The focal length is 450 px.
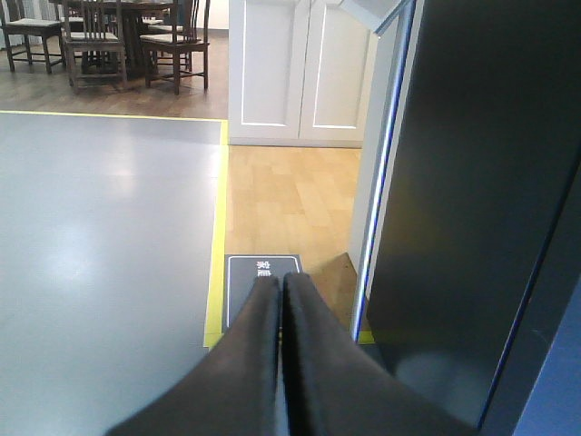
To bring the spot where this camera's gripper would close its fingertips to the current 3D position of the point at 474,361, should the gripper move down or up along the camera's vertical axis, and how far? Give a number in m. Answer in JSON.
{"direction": "down", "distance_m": 0.244}

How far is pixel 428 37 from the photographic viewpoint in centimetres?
102.0

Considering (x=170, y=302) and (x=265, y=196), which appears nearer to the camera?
(x=170, y=302)

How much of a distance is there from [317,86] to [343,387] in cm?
287.3

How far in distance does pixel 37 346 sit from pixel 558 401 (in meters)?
1.310

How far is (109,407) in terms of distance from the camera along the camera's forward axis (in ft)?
3.775

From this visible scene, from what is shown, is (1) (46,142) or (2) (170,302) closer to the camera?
(2) (170,302)

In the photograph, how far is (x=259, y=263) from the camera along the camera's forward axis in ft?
5.785

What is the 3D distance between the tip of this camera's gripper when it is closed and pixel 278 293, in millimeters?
13

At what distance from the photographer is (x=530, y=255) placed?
2.065ft

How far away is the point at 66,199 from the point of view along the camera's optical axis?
7.180ft

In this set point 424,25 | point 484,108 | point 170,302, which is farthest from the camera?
point 170,302

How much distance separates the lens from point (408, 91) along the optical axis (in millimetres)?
1146

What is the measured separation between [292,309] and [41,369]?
1.401m

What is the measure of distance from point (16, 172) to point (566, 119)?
2602mm

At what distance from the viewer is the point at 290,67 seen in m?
2.724

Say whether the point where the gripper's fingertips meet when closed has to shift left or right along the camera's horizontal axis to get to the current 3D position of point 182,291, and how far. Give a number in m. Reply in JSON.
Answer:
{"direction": "left", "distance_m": 0.346}

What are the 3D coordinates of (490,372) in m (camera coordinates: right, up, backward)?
(0.333, -0.271, -0.719)

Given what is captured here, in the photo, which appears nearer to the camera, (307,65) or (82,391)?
(82,391)

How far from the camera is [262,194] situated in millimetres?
2362

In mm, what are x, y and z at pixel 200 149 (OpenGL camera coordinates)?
(-527, 341, -2986)

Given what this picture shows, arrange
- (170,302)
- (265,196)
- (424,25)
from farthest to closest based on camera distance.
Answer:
(265,196) → (170,302) → (424,25)

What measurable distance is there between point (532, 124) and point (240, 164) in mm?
2179

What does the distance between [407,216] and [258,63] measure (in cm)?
187.1

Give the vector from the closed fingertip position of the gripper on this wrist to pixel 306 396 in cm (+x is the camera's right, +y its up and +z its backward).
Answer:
(0.4, 0.0, 5.1)

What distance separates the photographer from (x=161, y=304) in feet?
4.999

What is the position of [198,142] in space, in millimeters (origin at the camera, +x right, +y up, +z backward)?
(-559, 404, -3100)
